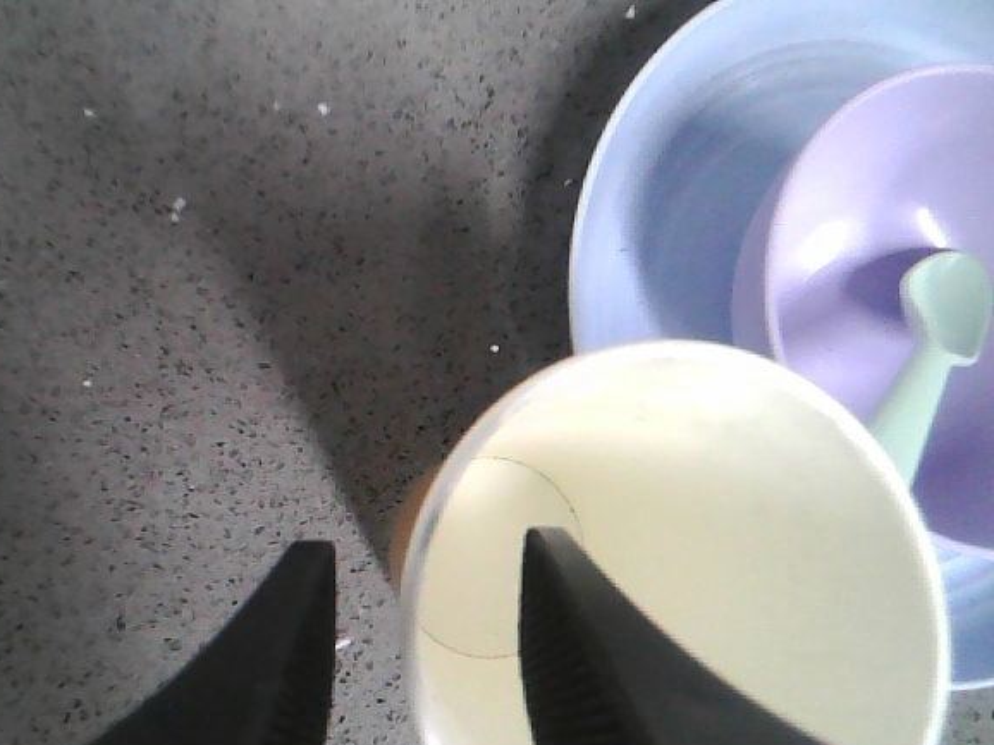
left or right from the fingertips to the glossy lavender bowl at [888, 184]: right
gripper lateral delta to the smooth mint spoon at [946, 291]: 171mm to the right
the glossy lavender bowl at [888, 184] depth along approach from the gripper tips: 178mm
